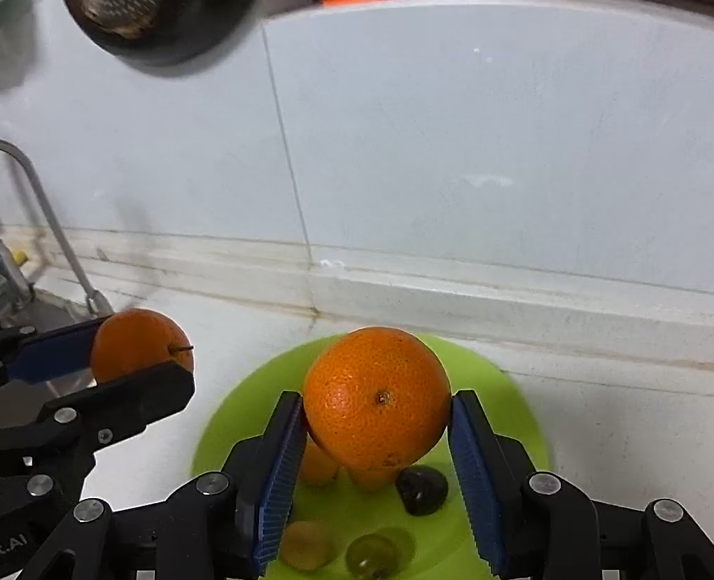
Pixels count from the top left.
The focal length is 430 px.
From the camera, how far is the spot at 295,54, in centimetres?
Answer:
25.4
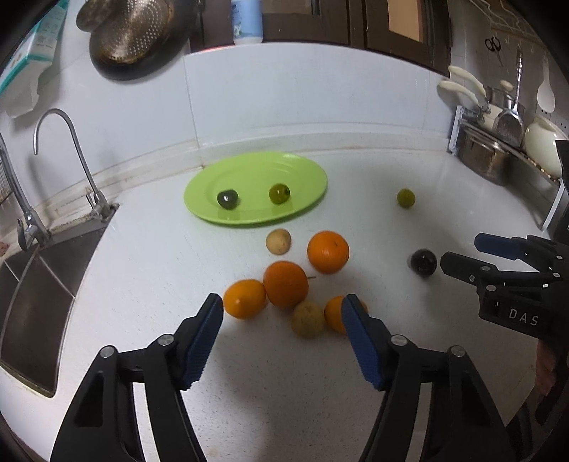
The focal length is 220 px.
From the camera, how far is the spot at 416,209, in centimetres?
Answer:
28.4
